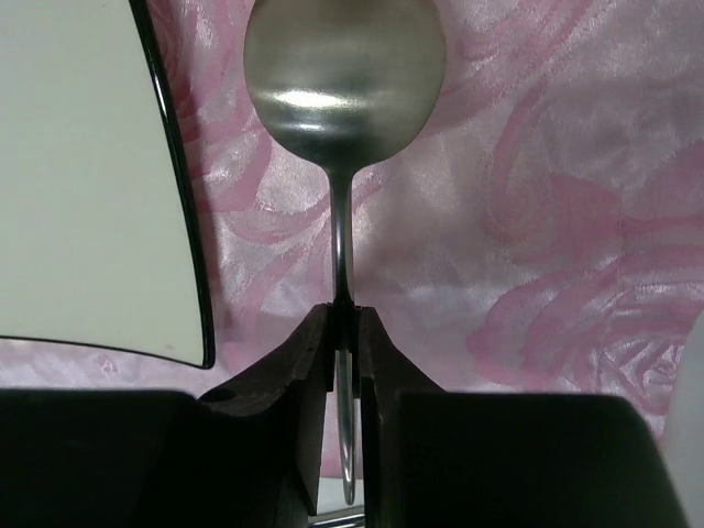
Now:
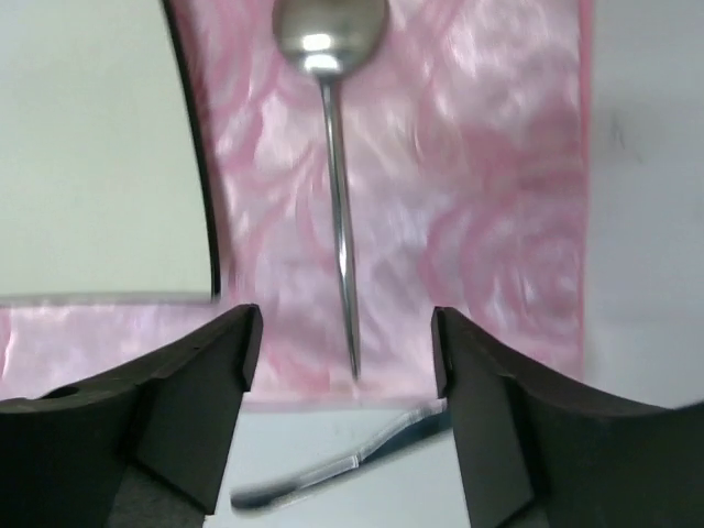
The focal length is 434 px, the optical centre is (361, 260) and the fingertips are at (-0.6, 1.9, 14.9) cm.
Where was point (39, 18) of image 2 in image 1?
out of view
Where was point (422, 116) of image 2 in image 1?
[500, 165]
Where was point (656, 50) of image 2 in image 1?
out of view
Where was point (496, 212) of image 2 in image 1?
[586, 290]
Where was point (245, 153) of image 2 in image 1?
[245, 191]
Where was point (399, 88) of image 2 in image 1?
[471, 124]
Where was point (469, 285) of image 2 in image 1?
[532, 361]
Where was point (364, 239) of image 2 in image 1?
[400, 306]
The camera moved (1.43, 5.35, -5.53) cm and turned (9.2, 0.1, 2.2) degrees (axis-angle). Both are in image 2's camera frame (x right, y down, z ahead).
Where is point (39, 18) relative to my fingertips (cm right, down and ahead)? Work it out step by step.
Match in image 1: out of view, so can't triangulate
Depth by eye ~ 19.7 cm
Right of the camera ~ -14.9 cm
Down from the camera ~ -11.2 cm
Offset = (right, down, depth) - fingertips = (-14.9, -11.2, 19.7) - (-0.6, 1.9, 14.9) = (-14.3, -13.1, 4.8) cm
Between the fingers? no
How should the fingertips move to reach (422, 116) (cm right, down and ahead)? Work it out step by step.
Match in image 1: (500, 165)
Lens distortion: small
Without the rotation = (500, 165) rotated by (-9.2, -0.1, -2.2) degrees = (494, 231)
Disparity in y = 231 - 116 = 115 px
Pixels from centre = 231 - 260 = -29 px
Depth = (focal length * move down - pixels from centre * move ahead) / disparity = (434 * 5.35 - (-29) * (-5.53)) / 115 = (2321.9 - 160.37) / 115 = 2161.53 / 115 = 18.8 cm
Right of the camera = (x - centre x) * depth / focal length = (422 - 361) * 18.8 / 434 = 2.6 cm
Down from the camera = (y - centre y) * depth / focal length = (116 - 260) * 18.8 / 434 = -6.2 cm
Offset = (right, down, depth) - fingertips = (2.6, -6.2, 18.8) - (-0.6, 1.9, 14.9) = (3.2, -8.1, 3.9) cm
Between the fingers? no
